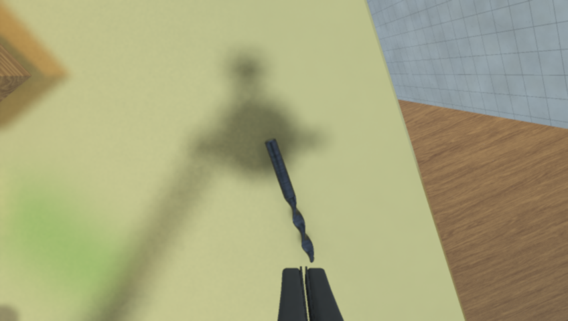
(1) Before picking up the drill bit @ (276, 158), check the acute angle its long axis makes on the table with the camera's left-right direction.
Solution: about 72 deg
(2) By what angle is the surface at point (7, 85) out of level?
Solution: about 90 deg
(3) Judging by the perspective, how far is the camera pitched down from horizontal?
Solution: about 74 deg
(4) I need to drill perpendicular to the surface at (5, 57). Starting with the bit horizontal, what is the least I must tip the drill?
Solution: about 0 deg
